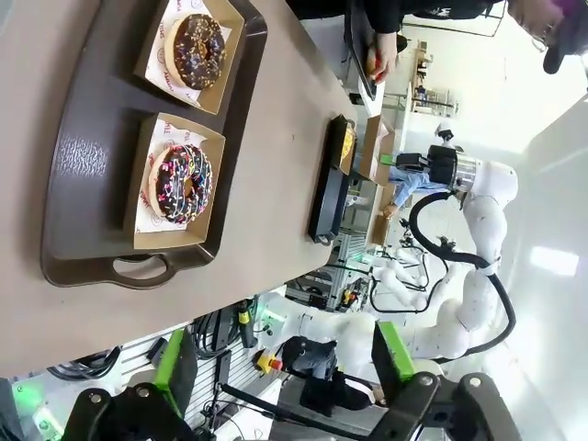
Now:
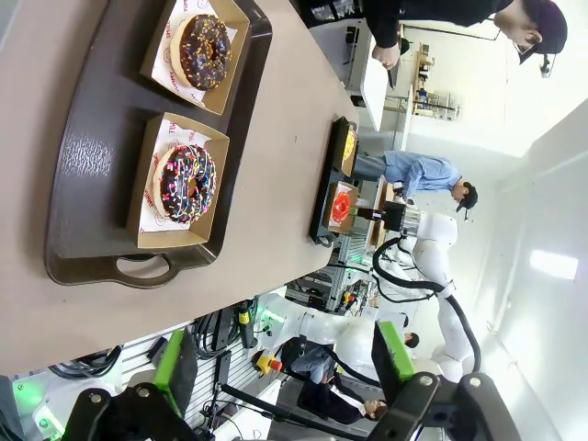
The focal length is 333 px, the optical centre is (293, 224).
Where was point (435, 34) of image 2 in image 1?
[433, 31]
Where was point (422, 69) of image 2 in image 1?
[420, 66]
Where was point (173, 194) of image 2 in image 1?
[168, 194]
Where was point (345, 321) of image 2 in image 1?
[346, 319]
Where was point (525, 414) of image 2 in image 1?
[527, 413]
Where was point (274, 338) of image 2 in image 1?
[274, 337]
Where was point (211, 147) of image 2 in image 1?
[207, 147]
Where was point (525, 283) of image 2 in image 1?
[526, 280]
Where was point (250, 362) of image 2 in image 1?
[250, 362]
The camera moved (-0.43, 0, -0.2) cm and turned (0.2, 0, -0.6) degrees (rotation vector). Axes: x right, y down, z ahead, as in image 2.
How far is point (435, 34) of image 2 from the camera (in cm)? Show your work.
In image 1: (433, 31)
Lens distortion: too large to triangulate
Estimated depth: about 400.1 cm
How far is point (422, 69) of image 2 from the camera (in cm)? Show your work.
In image 1: (420, 66)
Lens distortion: too large to triangulate
Estimated depth: about 408.1 cm
